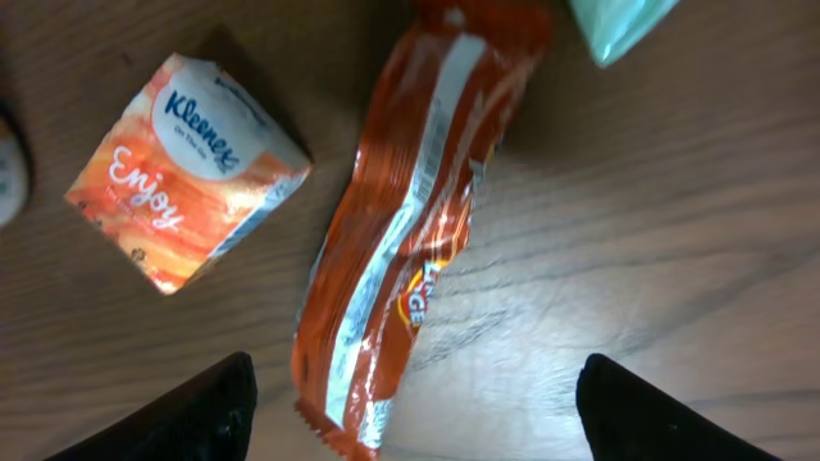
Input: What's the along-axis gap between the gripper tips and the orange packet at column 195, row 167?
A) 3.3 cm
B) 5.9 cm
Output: B
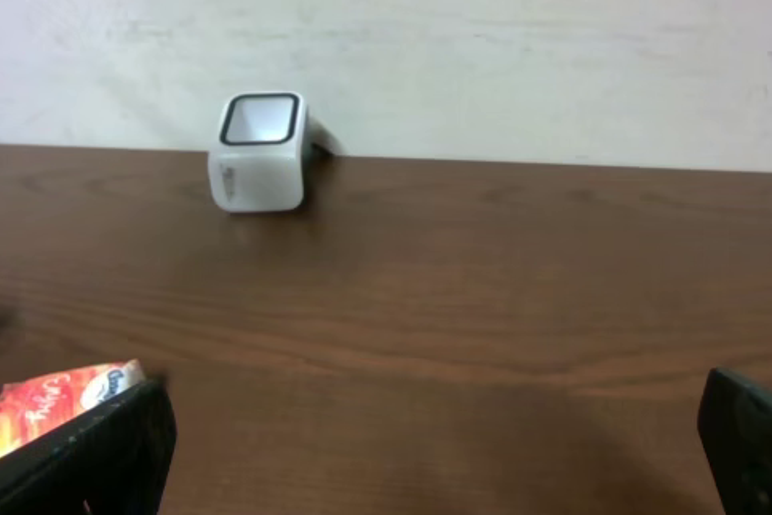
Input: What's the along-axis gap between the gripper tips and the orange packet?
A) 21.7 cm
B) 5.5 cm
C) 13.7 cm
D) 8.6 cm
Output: C
